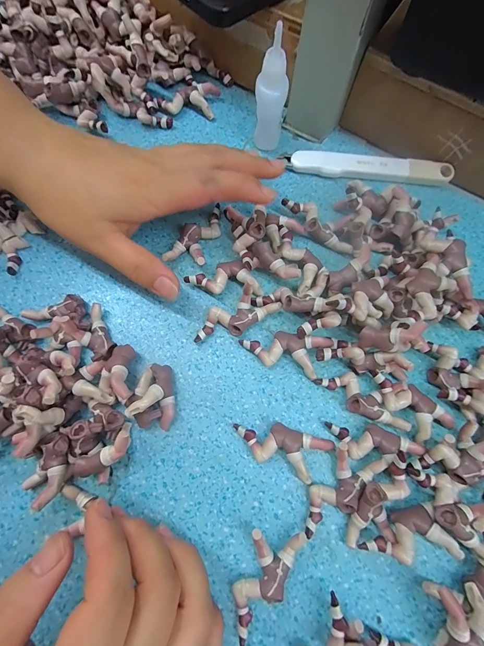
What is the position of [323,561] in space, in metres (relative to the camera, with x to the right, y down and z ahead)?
(0.046, 0.135, 0.179)

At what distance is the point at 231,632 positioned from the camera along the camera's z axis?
16.8cm

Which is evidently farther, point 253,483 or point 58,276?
point 58,276

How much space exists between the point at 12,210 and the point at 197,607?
0.271 m

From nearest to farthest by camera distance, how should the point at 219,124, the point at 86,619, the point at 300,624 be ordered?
the point at 86,619 → the point at 300,624 → the point at 219,124

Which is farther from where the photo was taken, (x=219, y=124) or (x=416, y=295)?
(x=219, y=124)

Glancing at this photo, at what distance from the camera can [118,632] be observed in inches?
4.62

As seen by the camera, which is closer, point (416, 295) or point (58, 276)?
point (416, 295)

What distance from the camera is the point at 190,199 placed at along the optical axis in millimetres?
187

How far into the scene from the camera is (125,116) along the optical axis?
0.866ft

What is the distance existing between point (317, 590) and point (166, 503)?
3.80 inches

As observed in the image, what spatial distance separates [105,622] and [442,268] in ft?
0.796

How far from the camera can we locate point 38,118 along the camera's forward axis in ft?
0.563

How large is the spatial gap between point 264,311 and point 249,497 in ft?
0.376

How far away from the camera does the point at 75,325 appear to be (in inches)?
7.81

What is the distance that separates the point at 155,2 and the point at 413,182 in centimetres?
26.1

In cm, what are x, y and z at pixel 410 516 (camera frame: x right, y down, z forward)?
(9.5, 10.9, 17.7)

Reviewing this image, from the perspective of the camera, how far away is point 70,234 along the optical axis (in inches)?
7.22

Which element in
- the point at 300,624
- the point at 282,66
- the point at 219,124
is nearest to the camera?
the point at 300,624

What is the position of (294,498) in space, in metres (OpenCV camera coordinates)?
(0.031, 0.104, 0.188)

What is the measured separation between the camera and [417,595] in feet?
0.575

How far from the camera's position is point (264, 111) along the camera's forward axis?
0.228m

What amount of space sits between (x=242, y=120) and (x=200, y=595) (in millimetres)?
324
